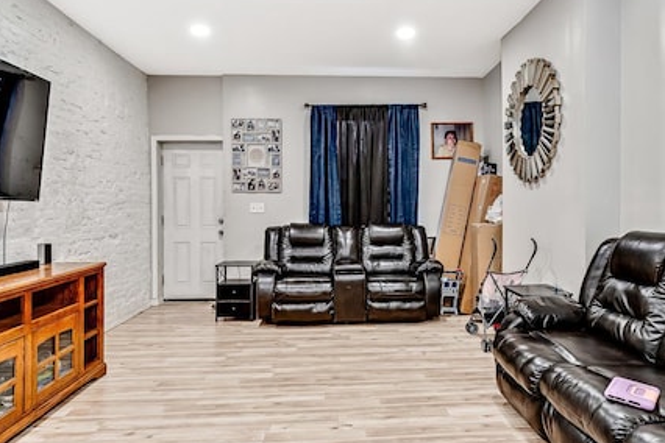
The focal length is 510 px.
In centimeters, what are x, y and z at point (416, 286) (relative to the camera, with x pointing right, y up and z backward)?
(85, -66, -517)

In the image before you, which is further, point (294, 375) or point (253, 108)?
point (253, 108)

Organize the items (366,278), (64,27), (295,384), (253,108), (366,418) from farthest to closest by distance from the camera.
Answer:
(253,108) → (366,278) → (64,27) → (295,384) → (366,418)

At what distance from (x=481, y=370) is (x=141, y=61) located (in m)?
4.72

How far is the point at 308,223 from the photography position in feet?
19.8

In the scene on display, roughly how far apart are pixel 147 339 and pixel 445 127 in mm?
4095

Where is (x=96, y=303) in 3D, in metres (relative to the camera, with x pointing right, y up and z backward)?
(-1.61, -0.56, -3.65)

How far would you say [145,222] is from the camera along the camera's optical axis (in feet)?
20.1

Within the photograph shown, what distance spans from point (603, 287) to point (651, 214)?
58 cm

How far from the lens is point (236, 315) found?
548 cm

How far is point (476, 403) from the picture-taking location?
2.99 meters

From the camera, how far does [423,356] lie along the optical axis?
3.99m

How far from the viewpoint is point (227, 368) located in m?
3.83

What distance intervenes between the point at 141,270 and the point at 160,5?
309cm

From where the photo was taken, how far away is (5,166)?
3258 mm

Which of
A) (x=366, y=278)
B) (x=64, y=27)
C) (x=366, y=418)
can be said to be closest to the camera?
(x=366, y=418)

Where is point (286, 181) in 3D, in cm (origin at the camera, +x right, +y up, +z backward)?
(-55, 49, -629)

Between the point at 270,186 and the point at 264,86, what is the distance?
1210 mm

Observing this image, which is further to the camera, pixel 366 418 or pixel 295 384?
pixel 295 384

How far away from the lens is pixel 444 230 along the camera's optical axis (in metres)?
5.91

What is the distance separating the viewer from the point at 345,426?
2.76m

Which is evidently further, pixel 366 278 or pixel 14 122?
pixel 366 278

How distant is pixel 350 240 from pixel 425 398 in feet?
9.09
